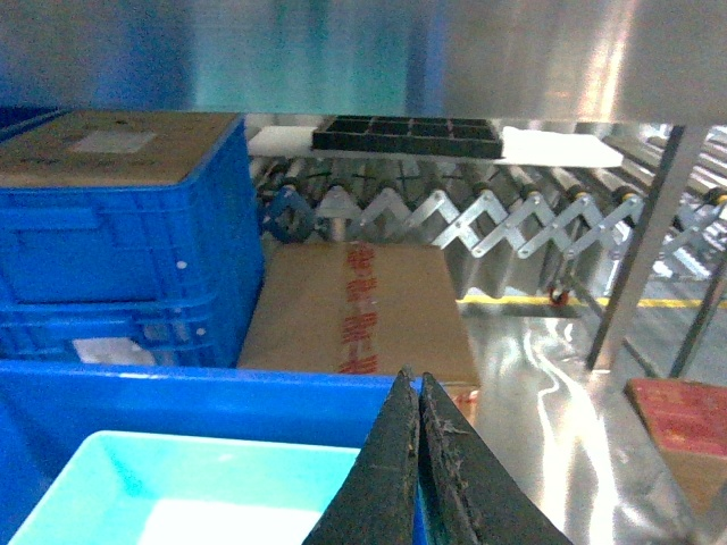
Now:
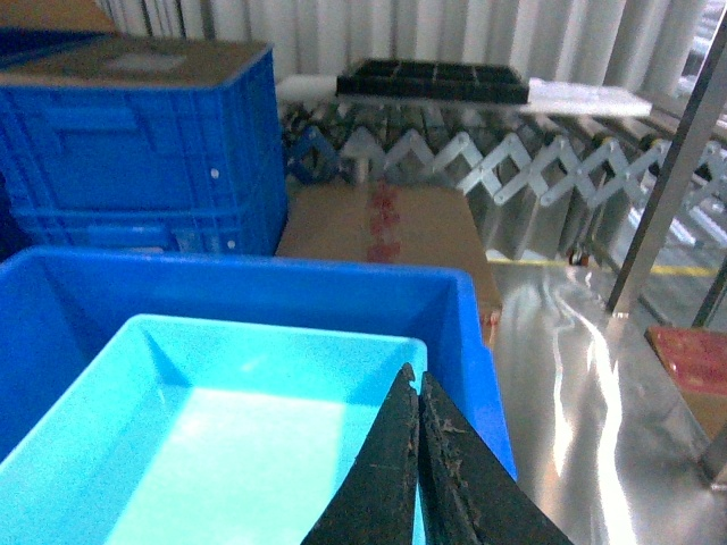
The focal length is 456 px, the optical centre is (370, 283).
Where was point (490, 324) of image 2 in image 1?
[469, 401]
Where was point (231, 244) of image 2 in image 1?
[200, 332]
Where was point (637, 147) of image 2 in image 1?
[610, 197]
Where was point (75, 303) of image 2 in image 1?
[30, 416]
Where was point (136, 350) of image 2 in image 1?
[97, 467]
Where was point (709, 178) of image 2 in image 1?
[681, 230]
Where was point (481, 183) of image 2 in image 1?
[458, 238]
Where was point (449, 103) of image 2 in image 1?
[424, 157]
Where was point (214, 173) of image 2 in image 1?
[181, 265]
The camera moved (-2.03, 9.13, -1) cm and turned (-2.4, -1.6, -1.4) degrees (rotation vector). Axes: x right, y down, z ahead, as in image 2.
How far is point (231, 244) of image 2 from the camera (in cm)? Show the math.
Same point in image 1: (200, 332)
Lens distortion: small
With the camera's turn undone = (200, 332) rotated by (2.4, 1.6, 1.4) degrees = (214, 308)
Parallax in y = 308 - 244 = 64 px
Pixels from centre = 308 - 283 = 25 px
Depth = (focal length * move down - pixels from centre * move ahead) / parallax = (456 * 9.13 - 25 * (-1)) / 64 = (4163.28 - (-25)) / 64 = 4188.28 / 64 = 65.4 cm
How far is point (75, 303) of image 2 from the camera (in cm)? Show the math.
Same point in image 1: (30, 416)
Lens distortion: small
With the camera's turn undone = (30, 416) rotated by (2.4, 1.6, 1.4) degrees = (50, 385)
Parallax in y = 385 - 303 = 82 px
Pixels from centre = 385 - 283 = 102 px
Depth = (focal length * move down - pixels from centre * move ahead) / parallax = (456 * 9.13 - 102 * (-1)) / 82 = (4163.28 - (-102)) / 82 = 4265.28 / 82 = 52.0 cm
